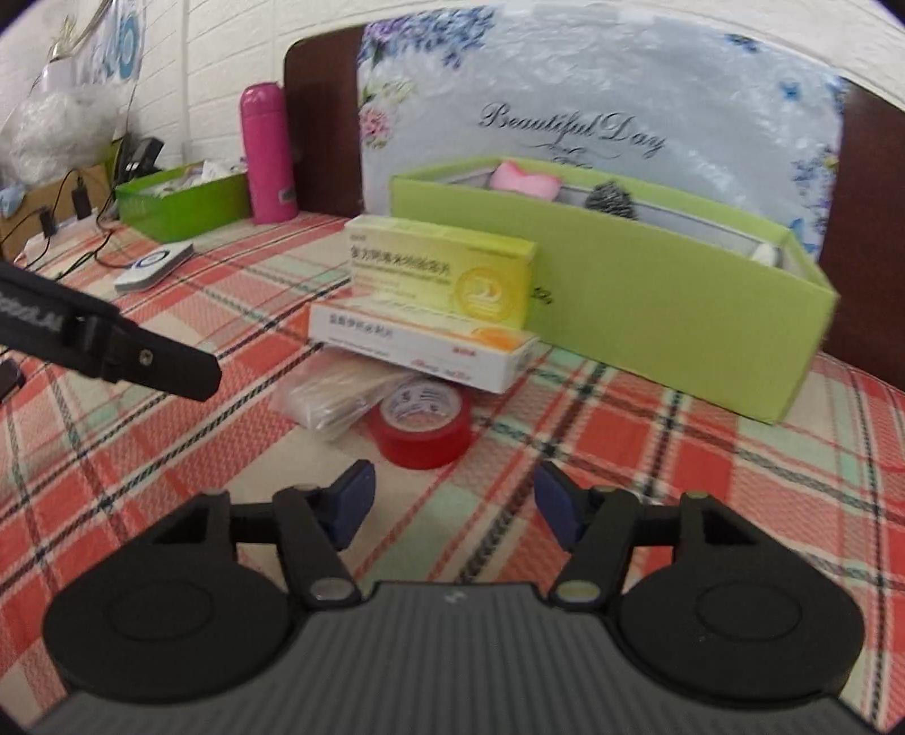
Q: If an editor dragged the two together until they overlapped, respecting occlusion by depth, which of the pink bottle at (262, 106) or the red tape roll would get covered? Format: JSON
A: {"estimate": "the pink bottle"}
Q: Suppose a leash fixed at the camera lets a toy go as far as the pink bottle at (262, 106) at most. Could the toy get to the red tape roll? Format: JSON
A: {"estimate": "yes"}
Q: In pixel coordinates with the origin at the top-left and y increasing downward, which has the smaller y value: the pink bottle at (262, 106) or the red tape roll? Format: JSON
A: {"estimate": "the pink bottle"}
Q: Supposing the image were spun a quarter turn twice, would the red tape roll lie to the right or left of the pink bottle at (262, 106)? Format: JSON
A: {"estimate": "left"}
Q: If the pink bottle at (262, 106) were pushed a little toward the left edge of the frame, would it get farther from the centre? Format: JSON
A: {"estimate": "yes"}
